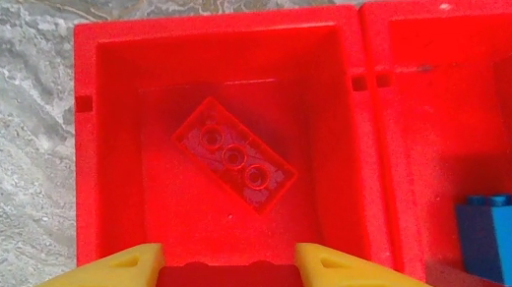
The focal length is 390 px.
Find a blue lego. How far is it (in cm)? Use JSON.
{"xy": [494, 222], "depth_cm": 19.2}
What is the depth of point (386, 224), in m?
0.148
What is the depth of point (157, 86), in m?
0.226
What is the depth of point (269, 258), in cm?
21.9
